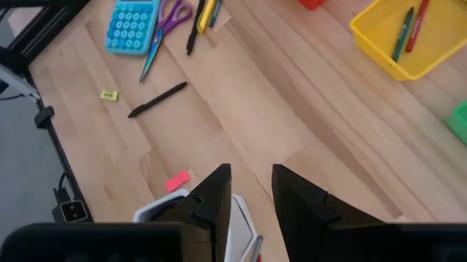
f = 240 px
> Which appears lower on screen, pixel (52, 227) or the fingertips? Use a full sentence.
Pixel (52, 227) is lower in the photo.
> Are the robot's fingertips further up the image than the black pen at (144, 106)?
No.
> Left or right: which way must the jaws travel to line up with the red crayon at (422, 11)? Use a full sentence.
The red crayon at (422, 11) lies to the gripper's right.
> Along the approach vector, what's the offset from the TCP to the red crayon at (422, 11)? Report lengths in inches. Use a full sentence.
For the fingertips to be even with the red crayon at (422, 11), the arm must advance 11 in.
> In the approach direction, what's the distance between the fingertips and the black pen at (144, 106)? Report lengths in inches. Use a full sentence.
The forward offset of the black pen at (144, 106) from the gripper's fingertips along the gripper's pointing direction is 14 in.
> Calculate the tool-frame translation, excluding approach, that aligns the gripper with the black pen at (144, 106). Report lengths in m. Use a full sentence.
To line the gripper up with the black pen at (144, 106) in its own frame, it should move 0.18 m left and 0.06 m down.
